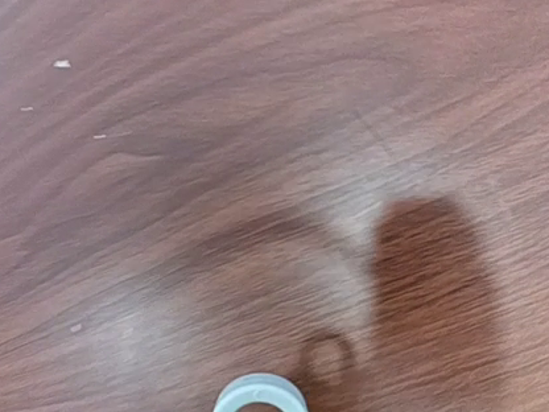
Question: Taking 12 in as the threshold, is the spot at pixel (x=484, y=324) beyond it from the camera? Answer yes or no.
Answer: no

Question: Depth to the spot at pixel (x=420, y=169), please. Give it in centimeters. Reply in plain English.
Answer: The spot at pixel (x=420, y=169) lies at roughly 15.6 cm from the camera.

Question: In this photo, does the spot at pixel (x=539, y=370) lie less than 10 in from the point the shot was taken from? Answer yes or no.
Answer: yes

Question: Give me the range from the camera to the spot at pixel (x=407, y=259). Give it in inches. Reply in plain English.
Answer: The estimated depth of the spot at pixel (x=407, y=259) from the camera is 6.0 in.

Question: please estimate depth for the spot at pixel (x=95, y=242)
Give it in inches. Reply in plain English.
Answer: In this image, the depth of the spot at pixel (x=95, y=242) is roughly 7.6 in.

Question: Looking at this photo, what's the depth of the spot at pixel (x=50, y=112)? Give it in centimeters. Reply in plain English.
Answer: From the lens, the spot at pixel (x=50, y=112) is about 21.1 cm away.

